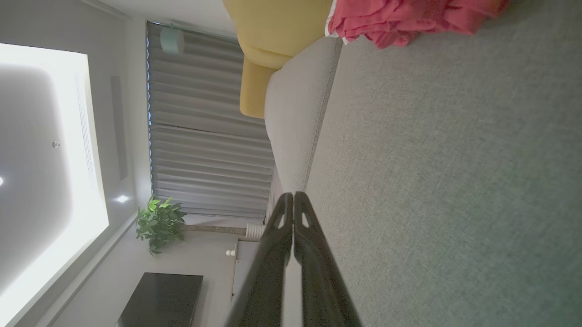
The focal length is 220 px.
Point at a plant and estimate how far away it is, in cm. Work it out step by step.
Location: (158, 220)
Edges: (158, 253), (161, 203)
Span in pixels = √((161 − 158)² + (253 − 203)²) = 50 px
True span ≈ 74.2 cm
Distance = focal length × true span / span in pixels = 220 × 74.2 / 50 = 326.5 cm
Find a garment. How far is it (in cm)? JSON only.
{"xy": [388, 21], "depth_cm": 13.4}
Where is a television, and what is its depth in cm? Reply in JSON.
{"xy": [160, 307], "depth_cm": 240.4}
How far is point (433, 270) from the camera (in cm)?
13.6
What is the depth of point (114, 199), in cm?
316.4
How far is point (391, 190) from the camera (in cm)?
17.9
